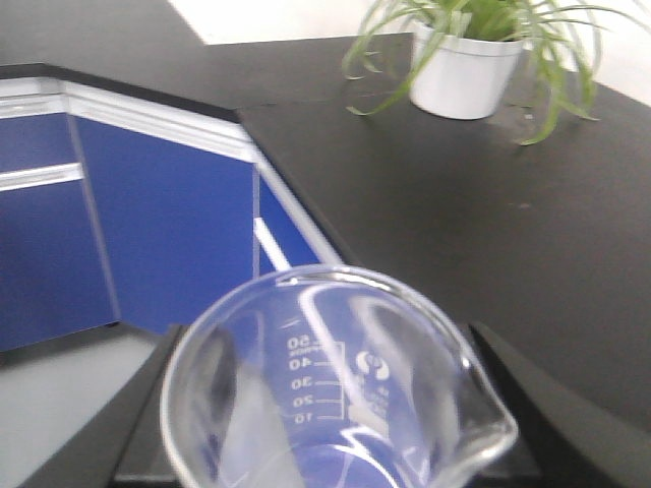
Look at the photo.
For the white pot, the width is 12.8cm.
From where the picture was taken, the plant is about 73.1cm away.
